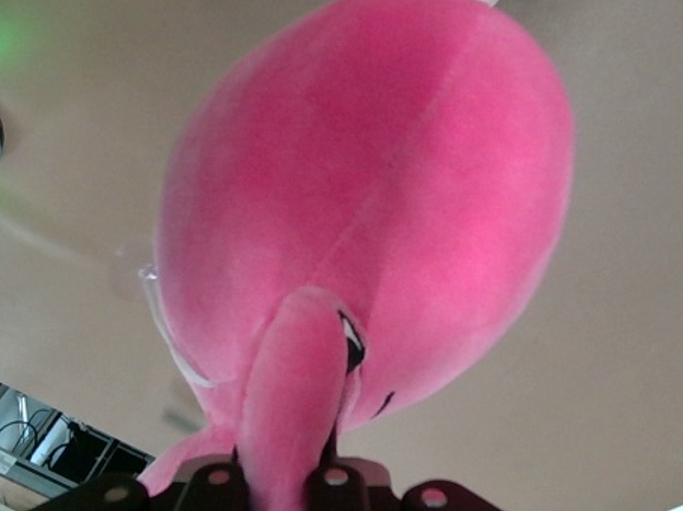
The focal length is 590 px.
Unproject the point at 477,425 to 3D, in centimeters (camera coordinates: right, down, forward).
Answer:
(17.7, 22.2, 77.2)

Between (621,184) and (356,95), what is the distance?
0.38m

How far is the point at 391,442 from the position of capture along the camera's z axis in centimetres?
87.2

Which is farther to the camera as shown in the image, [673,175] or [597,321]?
[597,321]

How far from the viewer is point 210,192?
164 millimetres

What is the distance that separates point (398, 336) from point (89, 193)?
0.64 meters

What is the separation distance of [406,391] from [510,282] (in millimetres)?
44

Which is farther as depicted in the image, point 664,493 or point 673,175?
point 664,493

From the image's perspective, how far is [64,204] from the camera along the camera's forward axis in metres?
0.73

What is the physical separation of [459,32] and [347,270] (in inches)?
3.29

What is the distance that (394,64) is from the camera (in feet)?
0.55

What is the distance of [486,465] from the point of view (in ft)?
2.72

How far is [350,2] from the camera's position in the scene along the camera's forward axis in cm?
19.0

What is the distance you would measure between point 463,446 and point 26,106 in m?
0.70

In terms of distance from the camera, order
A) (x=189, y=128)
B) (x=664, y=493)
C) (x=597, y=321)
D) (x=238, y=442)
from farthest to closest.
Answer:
(x=664, y=493) > (x=597, y=321) > (x=189, y=128) > (x=238, y=442)

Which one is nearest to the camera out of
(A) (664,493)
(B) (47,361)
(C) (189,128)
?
(C) (189,128)

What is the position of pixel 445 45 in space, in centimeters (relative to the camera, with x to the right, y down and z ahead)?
(3.1, -6.2, 17.2)

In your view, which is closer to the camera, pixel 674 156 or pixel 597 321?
pixel 674 156

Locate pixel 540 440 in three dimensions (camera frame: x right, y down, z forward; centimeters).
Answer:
(25.1, 23.5, 74.9)

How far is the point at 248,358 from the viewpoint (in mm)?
142

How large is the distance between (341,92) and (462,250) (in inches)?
2.21

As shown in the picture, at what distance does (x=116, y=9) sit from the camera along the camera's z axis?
50.8 cm

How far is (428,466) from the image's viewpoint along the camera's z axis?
34.84 inches
